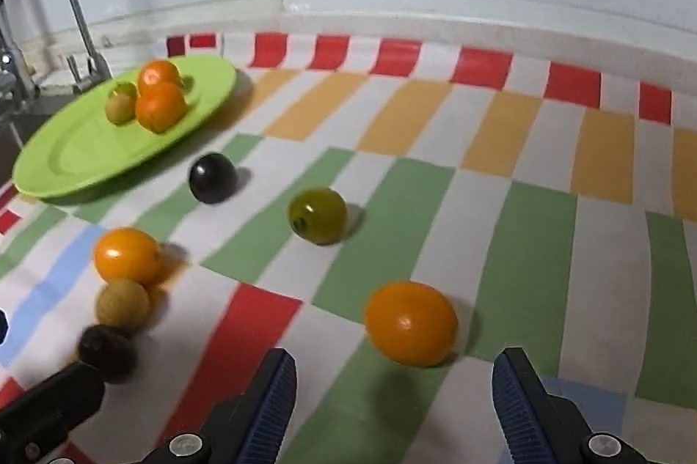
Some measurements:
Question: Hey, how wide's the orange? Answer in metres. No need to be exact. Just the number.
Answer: 0.04

